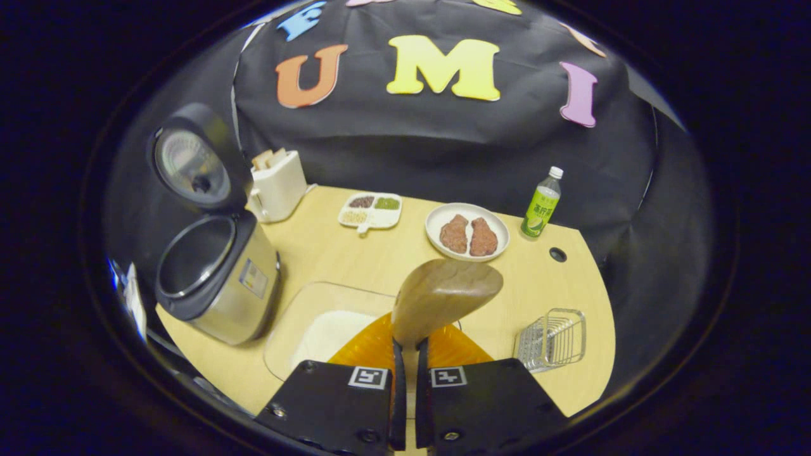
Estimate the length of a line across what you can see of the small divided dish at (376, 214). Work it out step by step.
Physical span ≈ 16.6 cm
Edge pixels: (340, 211), (400, 214)
Span in the image = sqrt((400 - 340)^2 + (214 - 211)^2) = 60 px
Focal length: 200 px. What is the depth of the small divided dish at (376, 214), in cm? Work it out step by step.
Depth = focal length * physical span / span in the image = 200 * 16.6 / 60 = 55.3 cm
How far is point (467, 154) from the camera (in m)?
0.610
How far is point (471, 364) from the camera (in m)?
0.066
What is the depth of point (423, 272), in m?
0.082
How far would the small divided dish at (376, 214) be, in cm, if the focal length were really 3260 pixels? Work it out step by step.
Depth = focal length * physical span / span in the image = 3260 * 16.6 / 60 = 901.9 cm
